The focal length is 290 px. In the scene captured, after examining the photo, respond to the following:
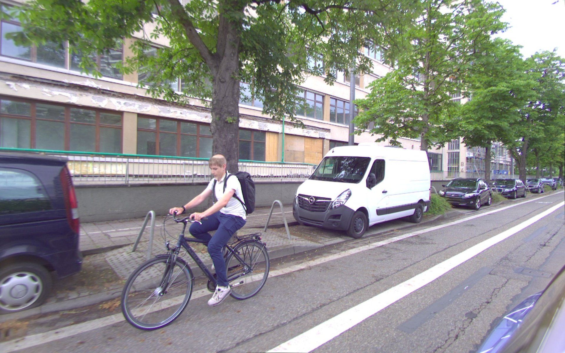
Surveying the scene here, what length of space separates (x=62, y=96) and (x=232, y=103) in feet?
44.8

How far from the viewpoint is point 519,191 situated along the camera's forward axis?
2077 centimetres

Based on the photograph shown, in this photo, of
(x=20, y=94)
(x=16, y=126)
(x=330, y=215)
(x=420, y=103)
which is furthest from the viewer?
(x=16, y=126)

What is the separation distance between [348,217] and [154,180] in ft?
19.4

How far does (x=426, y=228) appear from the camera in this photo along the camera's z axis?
28.9ft

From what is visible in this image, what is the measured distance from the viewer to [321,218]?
7369 mm

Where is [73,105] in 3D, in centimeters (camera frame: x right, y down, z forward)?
(-1068, -337, 1517)

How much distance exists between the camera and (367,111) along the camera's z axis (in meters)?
13.9

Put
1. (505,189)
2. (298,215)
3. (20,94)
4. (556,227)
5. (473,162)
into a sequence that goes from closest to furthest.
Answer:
(298,215) → (556,227) → (20,94) → (505,189) → (473,162)

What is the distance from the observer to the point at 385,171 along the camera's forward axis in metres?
8.22

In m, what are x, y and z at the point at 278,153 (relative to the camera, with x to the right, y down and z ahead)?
(-0.01, -1.59, 24.23)

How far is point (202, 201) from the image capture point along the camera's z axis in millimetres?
3514

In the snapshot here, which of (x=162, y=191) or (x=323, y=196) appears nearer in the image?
(x=323, y=196)

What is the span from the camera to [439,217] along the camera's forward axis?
10953mm

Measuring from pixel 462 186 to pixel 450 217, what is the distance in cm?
442

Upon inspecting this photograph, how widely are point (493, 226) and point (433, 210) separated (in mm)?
2537

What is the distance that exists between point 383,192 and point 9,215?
7707 millimetres

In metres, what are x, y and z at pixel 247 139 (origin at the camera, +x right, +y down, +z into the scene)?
(-2.37, -2.47, 22.38)

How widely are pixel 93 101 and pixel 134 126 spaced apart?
513 cm

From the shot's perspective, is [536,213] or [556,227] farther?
[536,213]

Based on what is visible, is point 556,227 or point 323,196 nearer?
point 323,196

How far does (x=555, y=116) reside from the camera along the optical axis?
25817 mm

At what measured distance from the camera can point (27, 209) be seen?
3.47 metres
